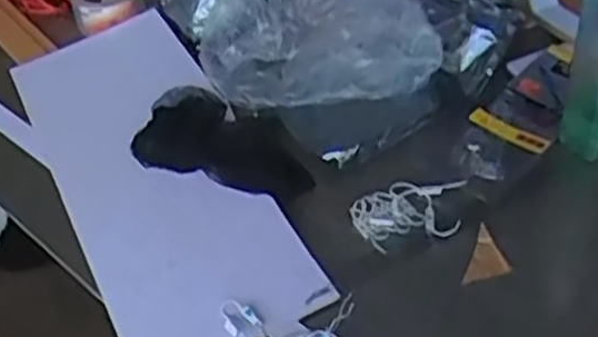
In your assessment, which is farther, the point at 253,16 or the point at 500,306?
the point at 253,16

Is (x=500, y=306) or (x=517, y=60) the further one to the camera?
(x=517, y=60)

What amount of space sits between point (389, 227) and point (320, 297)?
119mm

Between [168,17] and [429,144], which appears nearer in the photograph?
[429,144]

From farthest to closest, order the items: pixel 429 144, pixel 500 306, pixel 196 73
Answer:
pixel 196 73 → pixel 429 144 → pixel 500 306

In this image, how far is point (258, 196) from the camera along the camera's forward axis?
86.3cm

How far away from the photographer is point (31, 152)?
97.2 cm

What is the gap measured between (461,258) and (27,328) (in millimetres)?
1256

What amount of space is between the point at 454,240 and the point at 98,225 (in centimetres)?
36.8

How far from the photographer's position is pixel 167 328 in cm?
77.0

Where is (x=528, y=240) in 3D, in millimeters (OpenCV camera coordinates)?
(235, 74, 838)

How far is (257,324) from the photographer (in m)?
0.75

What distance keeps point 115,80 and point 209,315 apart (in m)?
0.41

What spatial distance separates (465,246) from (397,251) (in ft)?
0.22

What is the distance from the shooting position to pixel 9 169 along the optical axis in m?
0.95

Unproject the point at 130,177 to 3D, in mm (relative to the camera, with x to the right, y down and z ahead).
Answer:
(-184, 10, 888)

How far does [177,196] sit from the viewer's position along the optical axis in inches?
33.83

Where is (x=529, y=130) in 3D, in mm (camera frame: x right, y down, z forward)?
(261, -43, 924)

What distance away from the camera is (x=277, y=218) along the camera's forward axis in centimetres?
85.1

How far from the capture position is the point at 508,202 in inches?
34.11

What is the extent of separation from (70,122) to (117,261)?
0.26 metres

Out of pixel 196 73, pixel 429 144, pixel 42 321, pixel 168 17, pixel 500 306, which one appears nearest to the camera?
pixel 500 306

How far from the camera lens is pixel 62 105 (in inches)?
40.15
